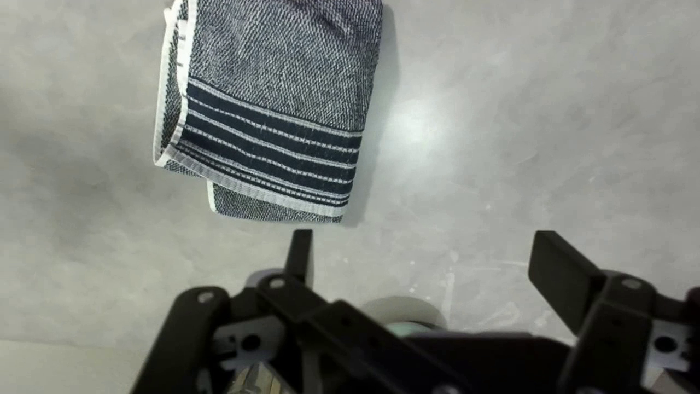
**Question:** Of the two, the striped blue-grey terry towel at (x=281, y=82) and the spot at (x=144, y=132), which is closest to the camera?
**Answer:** The striped blue-grey terry towel at (x=281, y=82)

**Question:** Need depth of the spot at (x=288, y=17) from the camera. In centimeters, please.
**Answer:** 36.6 cm

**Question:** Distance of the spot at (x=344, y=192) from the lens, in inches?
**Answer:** 18.9 in

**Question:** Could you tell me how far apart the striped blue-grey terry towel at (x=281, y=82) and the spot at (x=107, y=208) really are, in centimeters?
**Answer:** 33.1 cm

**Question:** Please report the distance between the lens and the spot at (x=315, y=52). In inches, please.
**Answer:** 15.0 in

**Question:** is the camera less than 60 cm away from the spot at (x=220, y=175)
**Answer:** Yes

